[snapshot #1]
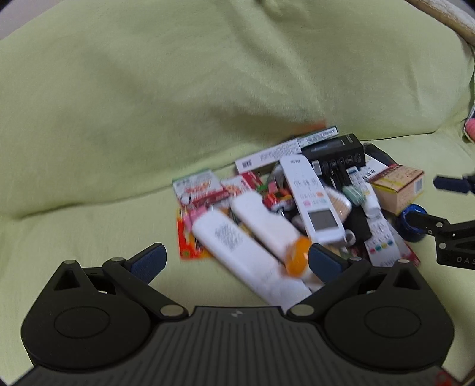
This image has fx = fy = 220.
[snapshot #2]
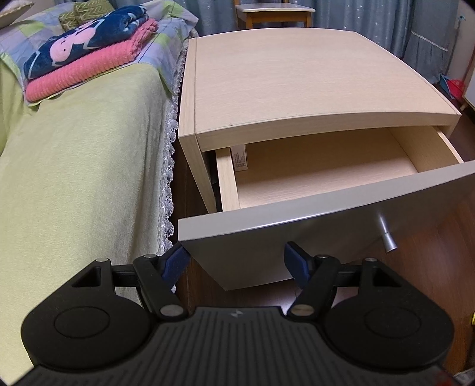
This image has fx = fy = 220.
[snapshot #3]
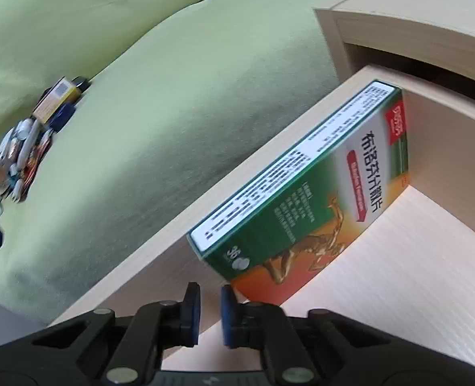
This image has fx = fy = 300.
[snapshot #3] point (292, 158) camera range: 14.8 cm
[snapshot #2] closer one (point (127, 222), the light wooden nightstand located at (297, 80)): the light wooden nightstand located at (297, 80)
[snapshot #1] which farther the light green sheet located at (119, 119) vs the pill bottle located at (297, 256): the light green sheet
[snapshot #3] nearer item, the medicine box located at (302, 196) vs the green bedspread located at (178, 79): the medicine box
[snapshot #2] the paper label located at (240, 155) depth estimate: 30.1 cm
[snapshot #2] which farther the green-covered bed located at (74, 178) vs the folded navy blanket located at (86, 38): the folded navy blanket
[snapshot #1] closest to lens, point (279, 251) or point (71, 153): point (279, 251)
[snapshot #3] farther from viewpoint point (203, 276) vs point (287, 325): point (203, 276)
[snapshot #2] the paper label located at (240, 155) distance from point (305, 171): 9.7 cm
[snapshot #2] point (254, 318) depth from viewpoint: 5.8 cm
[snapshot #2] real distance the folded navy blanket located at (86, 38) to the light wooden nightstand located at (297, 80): 70.8 cm
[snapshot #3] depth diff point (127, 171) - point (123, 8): -34.9 cm
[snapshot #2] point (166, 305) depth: 6.4 cm
